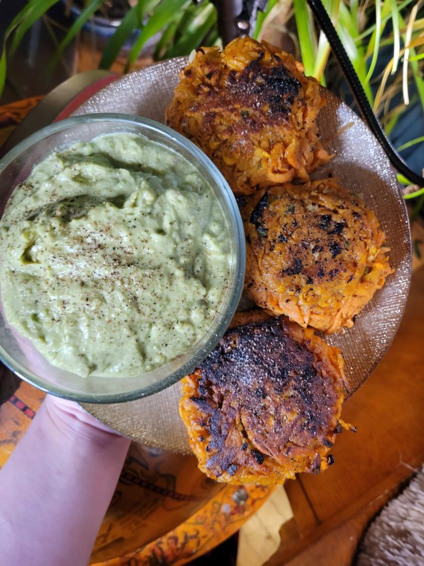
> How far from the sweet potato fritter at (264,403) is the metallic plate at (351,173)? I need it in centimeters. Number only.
13.2
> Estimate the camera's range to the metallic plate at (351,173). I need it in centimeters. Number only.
33.3
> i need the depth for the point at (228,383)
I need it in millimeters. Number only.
311
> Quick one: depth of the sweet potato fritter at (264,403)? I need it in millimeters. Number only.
307
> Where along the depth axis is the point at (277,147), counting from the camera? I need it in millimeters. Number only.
299
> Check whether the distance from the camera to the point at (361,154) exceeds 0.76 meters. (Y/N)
N
